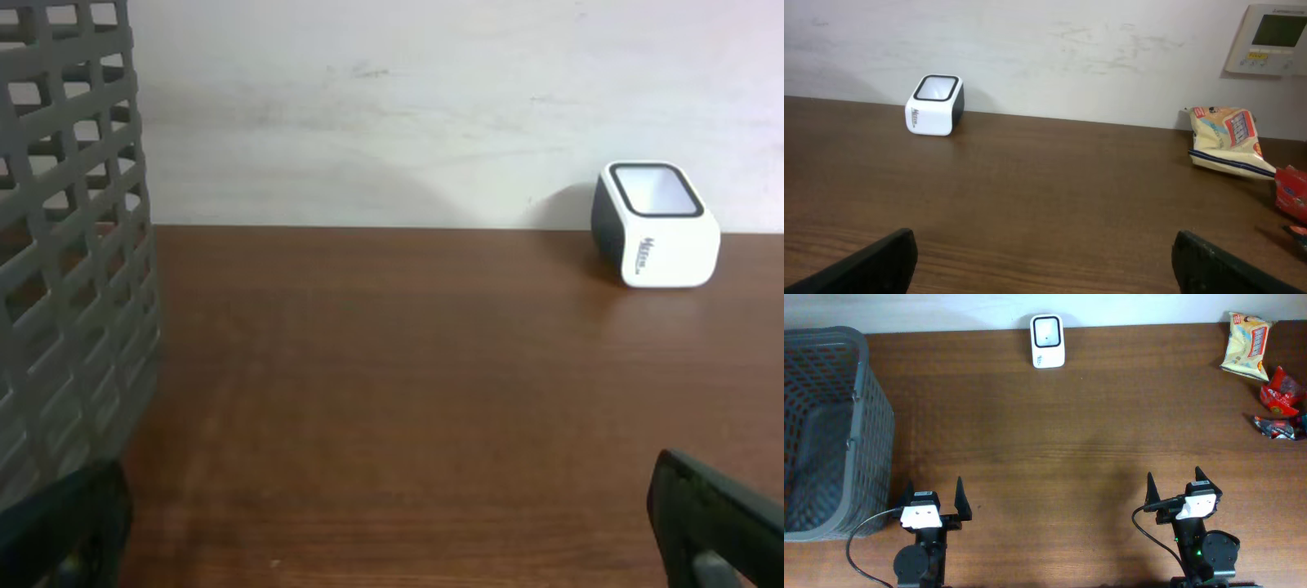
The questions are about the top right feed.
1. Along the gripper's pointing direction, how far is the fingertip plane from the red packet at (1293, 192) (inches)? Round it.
9 inches
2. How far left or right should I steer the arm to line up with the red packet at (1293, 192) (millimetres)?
Right 331 millimetres
